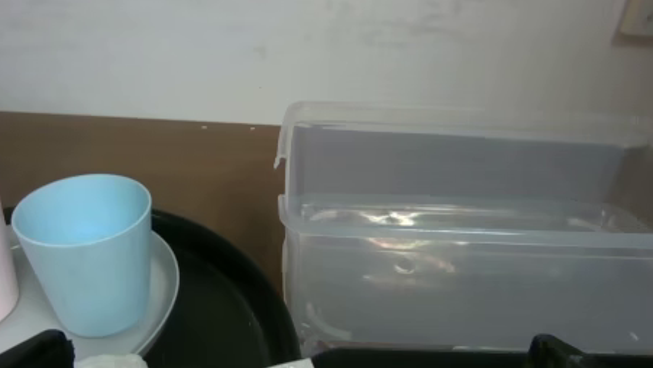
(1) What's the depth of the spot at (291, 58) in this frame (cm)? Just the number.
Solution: 58.4
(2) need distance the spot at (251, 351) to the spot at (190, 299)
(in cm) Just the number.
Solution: 6.6
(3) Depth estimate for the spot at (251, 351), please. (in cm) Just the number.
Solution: 30.1
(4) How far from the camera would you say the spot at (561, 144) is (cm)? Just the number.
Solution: 43.1
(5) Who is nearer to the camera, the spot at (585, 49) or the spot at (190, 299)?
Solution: spot at (190, 299)
